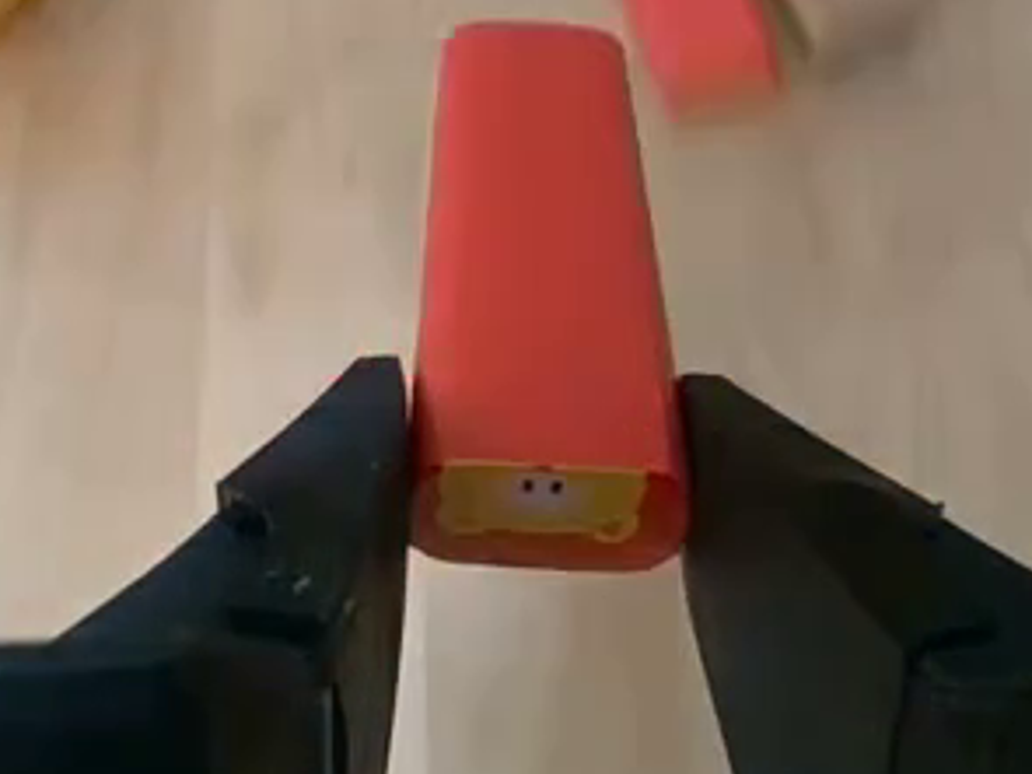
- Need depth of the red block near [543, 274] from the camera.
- 11.6 cm.
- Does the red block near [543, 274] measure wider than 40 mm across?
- no
